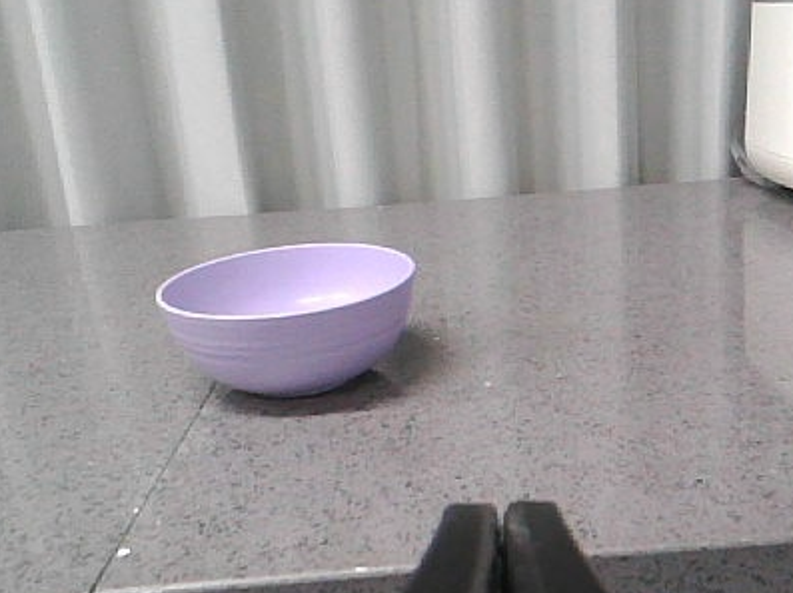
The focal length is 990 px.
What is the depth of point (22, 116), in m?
0.98
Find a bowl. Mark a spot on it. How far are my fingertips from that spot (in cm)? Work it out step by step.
Where the fingertips would meet: at (503, 574), depth ≈ 12.0 cm
Bowl: at (284, 320), depth ≈ 47.0 cm
Forward = object depth - fingertip depth = 47.0 - 12.0 = 35.0 cm
Right of the fingertips ≈ -10.4 cm
Down from the fingertips ≈ -3.4 cm
Total distance = sqrt(forward^2 + right^2 + down^2) = sqrt(35.0^2 + (-10.4)^2 + (-3.4)^2) = 36.7 cm
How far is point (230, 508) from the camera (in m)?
0.42
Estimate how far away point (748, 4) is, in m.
0.95
